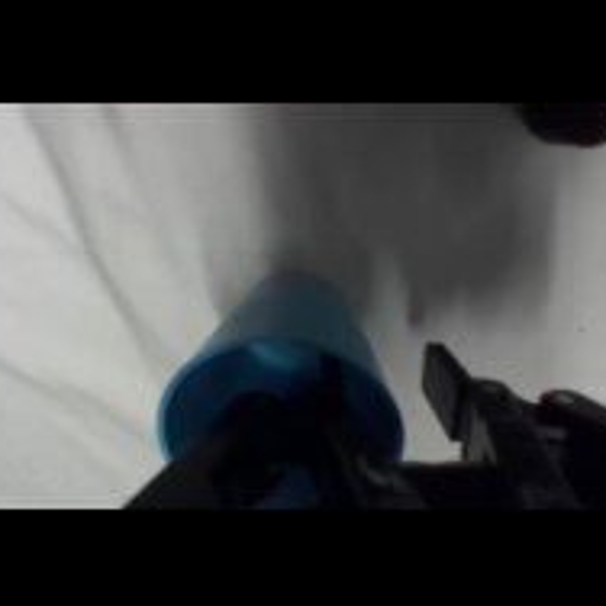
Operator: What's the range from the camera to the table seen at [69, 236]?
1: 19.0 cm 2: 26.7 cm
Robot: 1: 19.0 cm
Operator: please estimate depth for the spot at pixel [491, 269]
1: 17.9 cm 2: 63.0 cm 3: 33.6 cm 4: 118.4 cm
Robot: 1: 17.9 cm
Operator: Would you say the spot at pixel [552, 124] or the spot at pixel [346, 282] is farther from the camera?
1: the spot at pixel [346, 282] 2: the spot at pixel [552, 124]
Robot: 1: the spot at pixel [346, 282]
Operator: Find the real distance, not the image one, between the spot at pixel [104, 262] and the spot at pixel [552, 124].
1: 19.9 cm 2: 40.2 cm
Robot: 1: 19.9 cm
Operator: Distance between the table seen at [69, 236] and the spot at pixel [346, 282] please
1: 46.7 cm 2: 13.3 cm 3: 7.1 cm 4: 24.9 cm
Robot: 2: 13.3 cm
